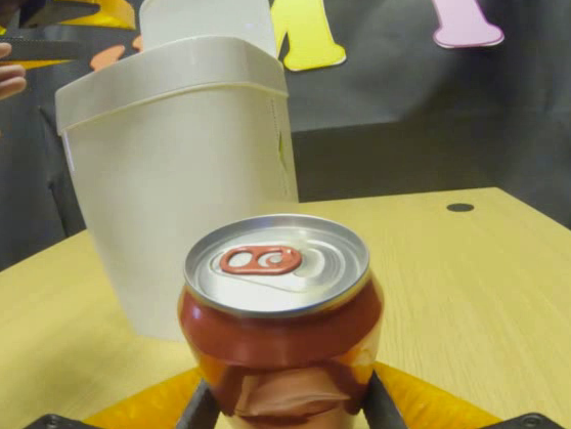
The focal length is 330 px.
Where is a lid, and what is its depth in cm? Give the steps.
Pixel: (278, 264)
Endpoints: (185, 265), (368, 265)
Apparent size = 368 - 185 = 183 px
True size: about 5.1 cm
Depth = focal length * true size / apparent size = 330 * 5.1 / 183 = 9.2 cm
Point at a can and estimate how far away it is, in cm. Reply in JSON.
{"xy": [278, 307], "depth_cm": 7.4}
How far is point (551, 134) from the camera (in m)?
0.56
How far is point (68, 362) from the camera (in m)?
0.25
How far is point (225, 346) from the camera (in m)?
0.08
